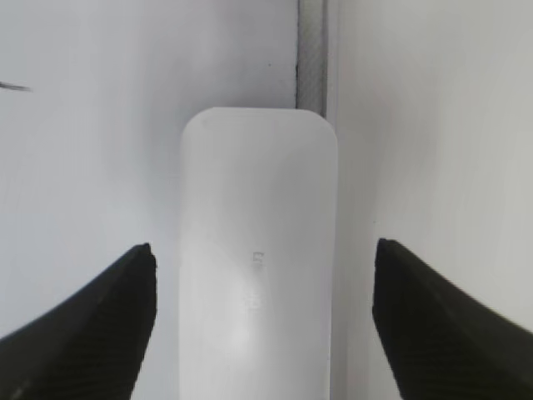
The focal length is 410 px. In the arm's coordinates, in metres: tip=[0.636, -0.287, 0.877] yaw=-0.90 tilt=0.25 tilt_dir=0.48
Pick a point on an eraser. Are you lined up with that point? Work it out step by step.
Eraser: at (259, 217)
Where the gripper would land: (257, 228)
Offset right in the image ≈ 0.001 m
Offset up in the image ≈ 0.004 m
Image right, in the arm's axes = (cos(yaw), sin(yaw)) = (cos(-0.90), sin(-0.90)) = (0.622, -0.783)
Image up, in the arm's axes = (-sin(yaw), cos(yaw)) = (0.783, 0.622)
Move = offset right × image right + offset up × image up = 0.001 × (0.622, -0.783) + 0.004 × (0.783, 0.622) = (0.004, 0.002) m
Goal = tip + move = (0.636, -0.287) + (0.004, 0.002) = (0.640, -0.285) m
Length of the move = √(0.004² + 0.002²) = 0.004 m
Lined up (within 0.02 m)? 0.004 < 0.02, so yes
